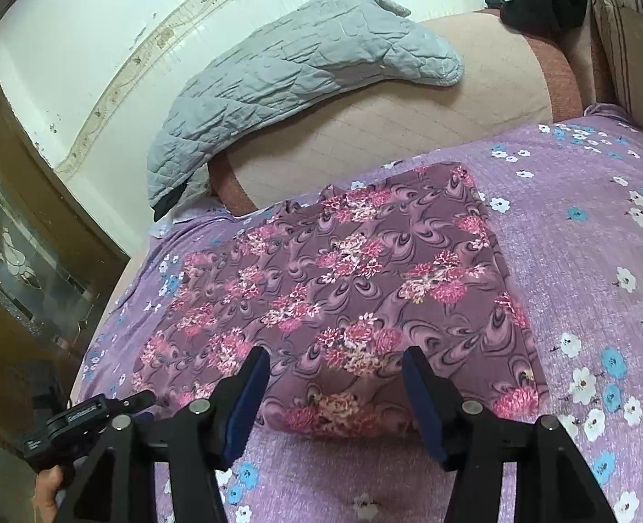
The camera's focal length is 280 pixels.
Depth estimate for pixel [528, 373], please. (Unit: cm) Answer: Depth: 12.8 cm.
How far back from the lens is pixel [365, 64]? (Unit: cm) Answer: Looks like 34.2 cm.
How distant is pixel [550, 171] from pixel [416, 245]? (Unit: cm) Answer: About 22.2 cm apart.
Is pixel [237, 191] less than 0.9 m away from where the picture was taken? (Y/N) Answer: Y
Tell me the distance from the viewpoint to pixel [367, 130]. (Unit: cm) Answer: The camera is 44.0 cm from pixel [367, 130].
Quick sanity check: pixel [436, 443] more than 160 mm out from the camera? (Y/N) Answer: N
